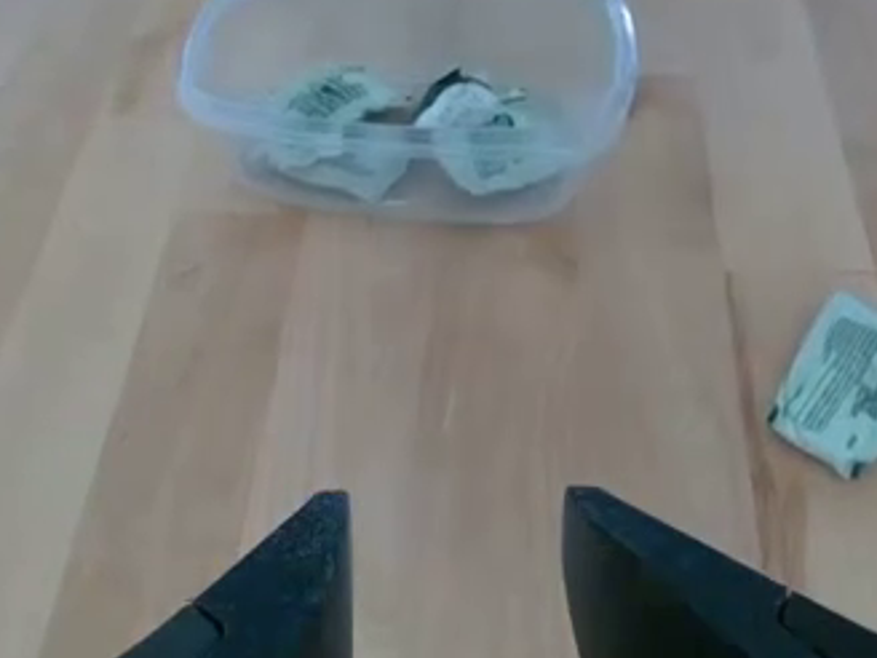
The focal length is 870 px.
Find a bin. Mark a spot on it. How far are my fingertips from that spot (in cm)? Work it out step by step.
Where the fingertips would meet: at (450, 517), depth ≈ 11.0 cm
Bin: at (405, 78), depth ≈ 33.3 cm
Forward = object depth - fingertip depth = 33.3 - 11.0 = 22.3 cm
Right of the fingertips ≈ 0.3 cm
Down from the fingertips ≈ -13.0 cm
Distance = √(forward² + right² + down²) = √(22.3² + 0.3² + (-13.0)²) = 25.8 cm
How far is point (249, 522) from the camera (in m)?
0.24
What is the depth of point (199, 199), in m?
0.31
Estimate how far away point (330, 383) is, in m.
0.26
